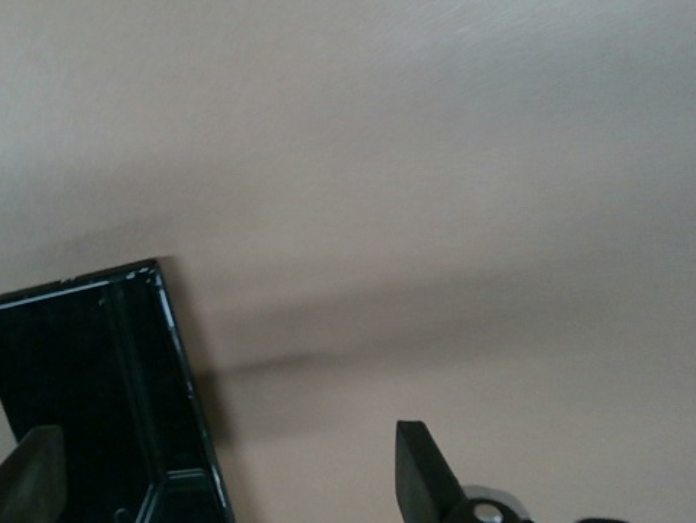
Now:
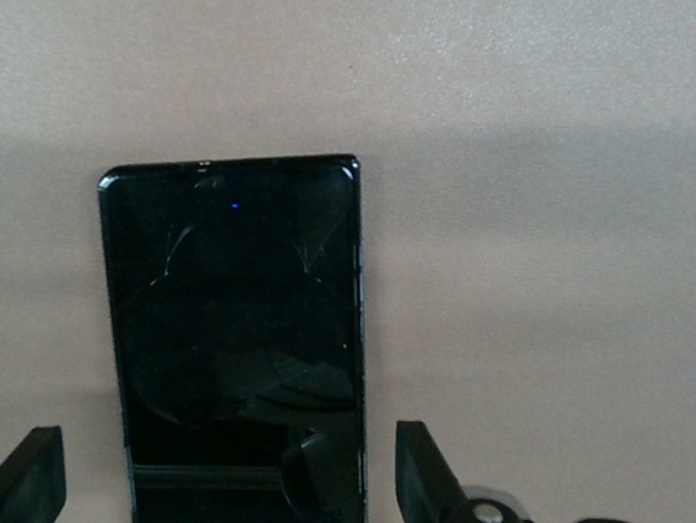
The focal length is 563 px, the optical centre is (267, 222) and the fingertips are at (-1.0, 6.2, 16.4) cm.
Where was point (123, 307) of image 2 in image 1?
[10, 402]
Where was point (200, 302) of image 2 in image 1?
[64, 389]
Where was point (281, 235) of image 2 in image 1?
[114, 331]
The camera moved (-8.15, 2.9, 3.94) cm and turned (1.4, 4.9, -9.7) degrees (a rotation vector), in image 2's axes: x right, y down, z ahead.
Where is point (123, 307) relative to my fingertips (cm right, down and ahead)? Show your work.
Same point in image 1: (10, 402)
Lens distortion: small
Corrected for the turn = (10, 402) rotated by (-1.4, -4.9, 9.7) degrees = (-83, 373)
Shift in x = -83 - 123 = -206 px
Pixels from centre = -83 - 267 = -350 px
Depth = (focal length · move right - pixels from centre · move ahead) / shift = (563 · (-8.15) - (-350) · 3.94) / (-206) = (-4588.45 - (-1379)) / (-206) = -3209.45 / (-206) = 15.6 cm
Right of the camera = (x - centre x) · depth / focal length = (123 - 267) · 15.6 / 563 = -4.0 cm
Down from the camera = (y - centre y) · depth / focal length = (307 - 222) · 15.6 / 563 = 2.4 cm
From the fingertips = (right, down, depth) - fingertips = (-4.0, 2.4, 15.6) - (-1.0, 6.2, 16.4) = (-3.0, -3.8, -0.8) cm
Between the fingers? no
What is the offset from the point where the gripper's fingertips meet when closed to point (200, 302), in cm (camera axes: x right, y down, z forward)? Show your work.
Same point in image 1: (64, 389)
Lens distortion: small
Corrected for the turn = (64, 389) rotated by (-1.4, -4.9, 9.7) degrees = (-22, 368)
Shift in x = -22 - 200 = -222 px
Pixels from centre = -22 - 267 = -289 px
Depth = (focal length · move right - pixels from centre · move ahead) / shift = (563 · (-8.15) - (-289) · 3.94) / (-222) = (-4588.45 - (-1138.66)) / (-222) = -3449.79 / (-222) = 15.5 cm
Right of the camera = (x - centre x) · depth / focal length = (200 - 267) · 15.5 / 563 = -1.8 cm
Down from the camera = (y - centre y) · depth / focal length = (302 - 222) · 15.5 / 563 = 2.2 cm
From the fingertips = (right, down, depth) - fingertips = (-1.8, 2.2, 15.5) - (-1.0, 6.2, 16.4) = (-0.8, -4.0, -0.9) cm
Between the fingers? no
